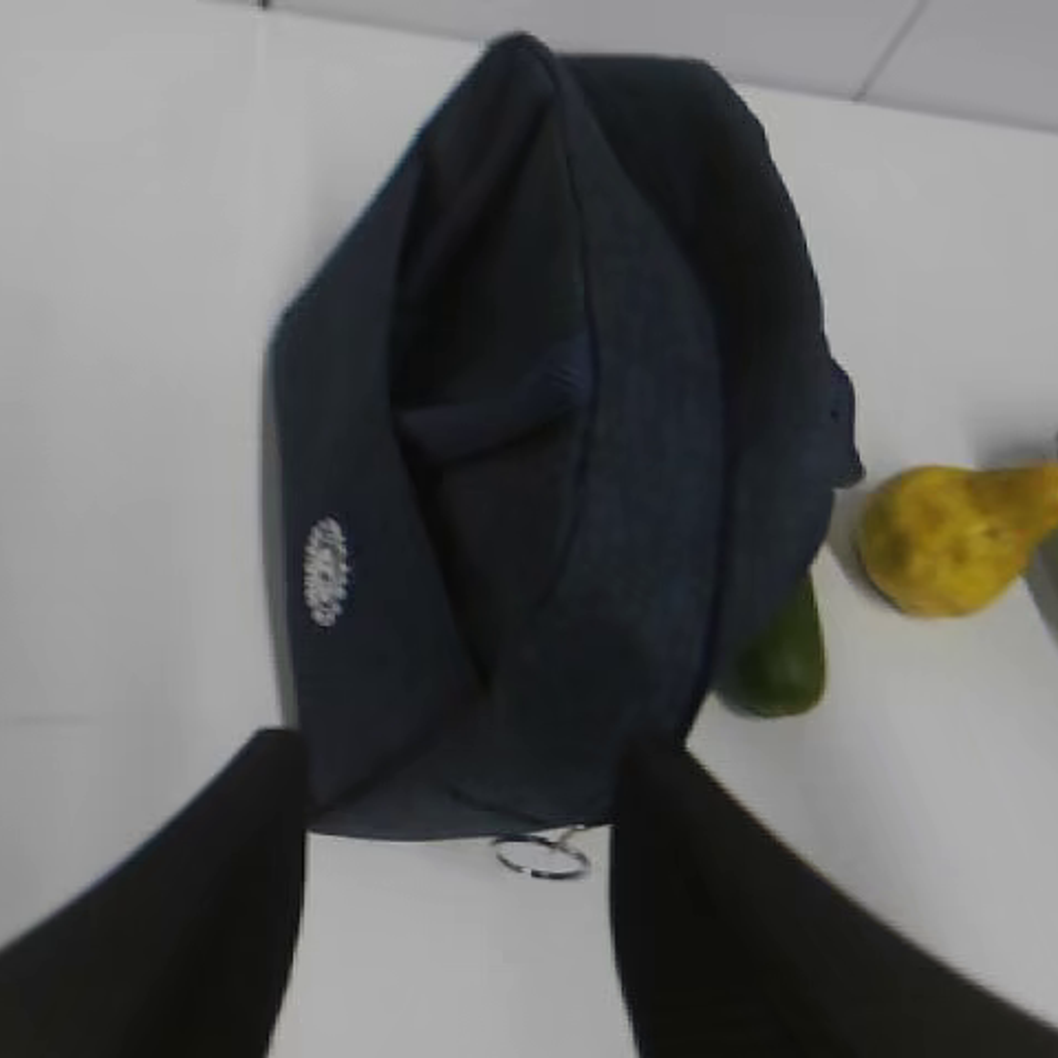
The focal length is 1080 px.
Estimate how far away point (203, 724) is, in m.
0.362
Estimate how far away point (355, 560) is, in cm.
32.4
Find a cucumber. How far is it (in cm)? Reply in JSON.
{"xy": [774, 677], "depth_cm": 40.3}
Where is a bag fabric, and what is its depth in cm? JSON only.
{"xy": [567, 402], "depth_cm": 24.6}
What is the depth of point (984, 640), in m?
0.478
